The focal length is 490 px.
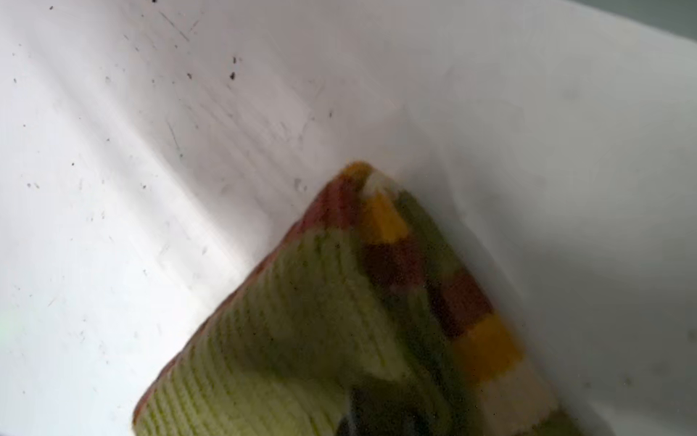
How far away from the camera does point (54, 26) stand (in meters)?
0.19

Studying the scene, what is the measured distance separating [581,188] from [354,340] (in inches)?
1.97

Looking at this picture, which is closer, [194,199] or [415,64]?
[415,64]

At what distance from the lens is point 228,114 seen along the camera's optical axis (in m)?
0.14

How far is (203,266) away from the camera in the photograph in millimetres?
148

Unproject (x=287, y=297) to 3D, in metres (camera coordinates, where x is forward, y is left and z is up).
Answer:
(0.102, 0.012, -0.014)

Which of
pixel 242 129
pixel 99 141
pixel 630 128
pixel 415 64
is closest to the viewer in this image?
pixel 630 128

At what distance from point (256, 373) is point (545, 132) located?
76 millimetres

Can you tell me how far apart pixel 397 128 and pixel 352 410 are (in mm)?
54

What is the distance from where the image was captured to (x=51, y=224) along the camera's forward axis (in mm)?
197

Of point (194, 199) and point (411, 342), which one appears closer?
point (411, 342)

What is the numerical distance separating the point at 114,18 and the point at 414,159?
123 mm

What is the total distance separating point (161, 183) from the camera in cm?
15.6

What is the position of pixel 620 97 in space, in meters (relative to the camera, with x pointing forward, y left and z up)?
(0.080, -0.047, 0.020)

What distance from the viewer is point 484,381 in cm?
9.5

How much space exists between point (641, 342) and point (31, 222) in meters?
0.22

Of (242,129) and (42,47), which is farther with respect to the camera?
(42,47)

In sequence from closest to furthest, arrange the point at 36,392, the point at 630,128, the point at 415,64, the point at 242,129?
1. the point at 630,128
2. the point at 415,64
3. the point at 242,129
4. the point at 36,392

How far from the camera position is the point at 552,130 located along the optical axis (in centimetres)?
8.7

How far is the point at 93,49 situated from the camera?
173 mm

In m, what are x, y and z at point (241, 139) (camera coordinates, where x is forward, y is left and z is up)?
(0.134, 0.029, 0.021)

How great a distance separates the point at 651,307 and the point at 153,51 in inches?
5.84

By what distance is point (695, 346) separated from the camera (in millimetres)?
79
